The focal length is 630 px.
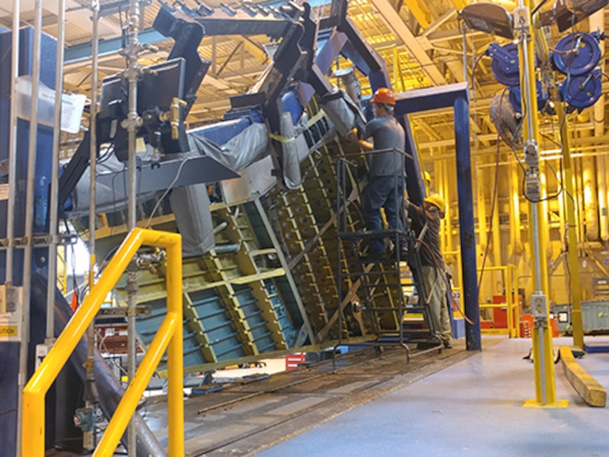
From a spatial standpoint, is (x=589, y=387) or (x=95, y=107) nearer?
(x=95, y=107)

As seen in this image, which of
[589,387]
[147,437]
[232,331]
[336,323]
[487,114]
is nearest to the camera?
[147,437]

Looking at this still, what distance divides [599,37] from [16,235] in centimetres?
708

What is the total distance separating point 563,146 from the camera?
7.74 meters

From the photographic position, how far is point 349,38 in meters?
8.27

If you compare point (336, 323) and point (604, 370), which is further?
point (336, 323)

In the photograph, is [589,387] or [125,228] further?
[125,228]

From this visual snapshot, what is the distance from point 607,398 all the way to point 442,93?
5.45 m

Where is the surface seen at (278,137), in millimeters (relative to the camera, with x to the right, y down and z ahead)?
(-246, -843, 5829)

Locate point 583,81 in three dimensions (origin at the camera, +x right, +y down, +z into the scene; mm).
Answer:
(3780, -1984, 8372)

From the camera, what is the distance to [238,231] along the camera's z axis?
22.5 feet

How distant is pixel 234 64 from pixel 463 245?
10006 millimetres

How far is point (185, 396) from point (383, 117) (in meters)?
4.42

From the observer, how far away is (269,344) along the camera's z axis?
754 centimetres

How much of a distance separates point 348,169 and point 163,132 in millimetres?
5257

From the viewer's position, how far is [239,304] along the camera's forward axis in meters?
6.97

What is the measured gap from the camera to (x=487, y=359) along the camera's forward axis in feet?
25.2

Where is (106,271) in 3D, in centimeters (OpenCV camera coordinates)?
(-75, 16, 240)

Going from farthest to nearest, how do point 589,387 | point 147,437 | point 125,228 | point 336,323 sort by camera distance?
point 336,323, point 125,228, point 589,387, point 147,437

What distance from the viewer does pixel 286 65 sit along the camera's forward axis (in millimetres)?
5549

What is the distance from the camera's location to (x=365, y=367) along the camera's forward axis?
7.30 metres

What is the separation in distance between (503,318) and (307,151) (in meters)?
9.33

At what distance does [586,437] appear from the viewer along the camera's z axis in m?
3.54
